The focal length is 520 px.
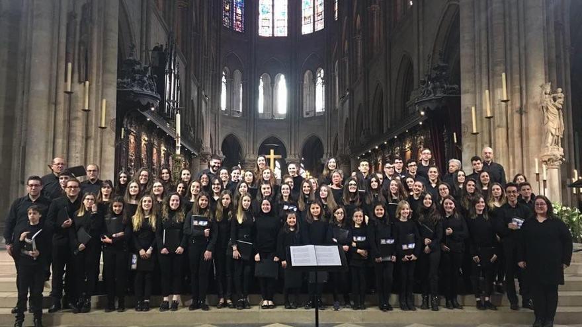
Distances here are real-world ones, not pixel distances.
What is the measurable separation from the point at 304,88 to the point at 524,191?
38752 millimetres

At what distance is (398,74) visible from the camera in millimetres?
23922

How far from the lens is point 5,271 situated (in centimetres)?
844

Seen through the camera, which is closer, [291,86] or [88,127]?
[88,127]

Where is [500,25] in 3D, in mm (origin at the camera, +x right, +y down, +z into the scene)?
(4883, -3224, 12109)

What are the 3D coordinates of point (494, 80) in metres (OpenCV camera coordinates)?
(4.75, -1.93, 12.12)

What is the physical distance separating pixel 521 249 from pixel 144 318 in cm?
510

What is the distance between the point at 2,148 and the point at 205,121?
2280 cm

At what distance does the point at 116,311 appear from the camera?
23.2ft

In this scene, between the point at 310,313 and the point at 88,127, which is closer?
the point at 310,313

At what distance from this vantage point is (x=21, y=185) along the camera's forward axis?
10.5 metres

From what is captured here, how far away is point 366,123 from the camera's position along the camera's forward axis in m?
29.8

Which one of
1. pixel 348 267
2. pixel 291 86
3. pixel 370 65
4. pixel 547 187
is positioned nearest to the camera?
pixel 348 267

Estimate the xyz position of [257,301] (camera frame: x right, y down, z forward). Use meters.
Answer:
(-0.49, 2.05, 7.69)

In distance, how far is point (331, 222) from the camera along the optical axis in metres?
7.47

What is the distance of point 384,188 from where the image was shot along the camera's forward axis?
852cm

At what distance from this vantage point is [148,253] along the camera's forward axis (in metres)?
7.09

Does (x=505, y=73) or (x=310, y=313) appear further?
(x=505, y=73)

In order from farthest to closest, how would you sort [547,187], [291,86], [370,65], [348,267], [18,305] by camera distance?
1. [291,86]
2. [370,65]
3. [547,187]
4. [348,267]
5. [18,305]

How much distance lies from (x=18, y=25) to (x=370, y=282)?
1018cm

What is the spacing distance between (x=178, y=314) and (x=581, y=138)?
22.6 metres

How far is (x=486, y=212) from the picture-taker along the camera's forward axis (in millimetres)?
7469

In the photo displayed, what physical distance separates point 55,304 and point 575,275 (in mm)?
7854
